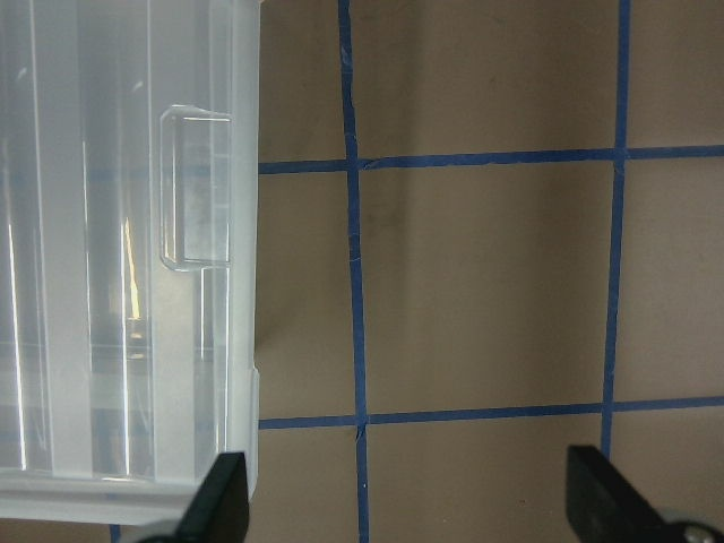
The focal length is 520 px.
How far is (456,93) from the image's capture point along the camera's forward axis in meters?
0.451

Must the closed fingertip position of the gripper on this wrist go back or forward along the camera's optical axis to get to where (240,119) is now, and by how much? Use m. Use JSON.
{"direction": "forward", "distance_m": 0.145}

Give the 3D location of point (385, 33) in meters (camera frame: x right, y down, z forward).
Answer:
(0.014, -0.198, 0.440)

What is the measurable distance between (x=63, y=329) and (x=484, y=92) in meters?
0.375

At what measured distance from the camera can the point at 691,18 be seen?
0.446 meters

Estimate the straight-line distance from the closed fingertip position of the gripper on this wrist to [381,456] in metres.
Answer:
0.368

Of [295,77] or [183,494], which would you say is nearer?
[183,494]

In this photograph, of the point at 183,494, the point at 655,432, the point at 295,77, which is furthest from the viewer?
the point at 655,432

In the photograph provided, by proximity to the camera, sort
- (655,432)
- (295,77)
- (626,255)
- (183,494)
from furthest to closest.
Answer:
1. (655,432)
2. (626,255)
3. (295,77)
4. (183,494)

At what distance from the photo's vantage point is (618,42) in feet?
1.469

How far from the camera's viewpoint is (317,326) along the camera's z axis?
1.581 feet

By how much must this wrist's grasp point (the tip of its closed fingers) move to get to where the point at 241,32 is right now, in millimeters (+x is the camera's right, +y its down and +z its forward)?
(-83, -194, 136)

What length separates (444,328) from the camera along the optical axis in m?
0.486

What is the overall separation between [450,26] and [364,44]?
0.074 m

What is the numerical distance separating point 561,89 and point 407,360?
27.7 centimetres

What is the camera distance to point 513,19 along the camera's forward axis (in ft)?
1.451

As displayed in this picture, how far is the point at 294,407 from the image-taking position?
1.622 feet

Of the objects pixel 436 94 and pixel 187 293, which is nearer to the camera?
pixel 187 293

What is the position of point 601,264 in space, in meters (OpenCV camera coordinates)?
(0.214, -0.003, 0.481)

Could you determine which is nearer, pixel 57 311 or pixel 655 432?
pixel 57 311

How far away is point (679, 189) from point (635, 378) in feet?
0.594

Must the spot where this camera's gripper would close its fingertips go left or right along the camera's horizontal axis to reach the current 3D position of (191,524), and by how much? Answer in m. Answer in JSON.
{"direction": "left", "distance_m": 0.048}

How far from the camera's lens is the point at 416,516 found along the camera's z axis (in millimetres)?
519

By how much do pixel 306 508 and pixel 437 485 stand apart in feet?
0.429

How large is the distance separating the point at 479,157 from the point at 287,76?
17.9 cm

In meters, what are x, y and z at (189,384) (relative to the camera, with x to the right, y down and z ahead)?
(-0.120, 0.078, 0.349)

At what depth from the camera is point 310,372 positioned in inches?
19.26
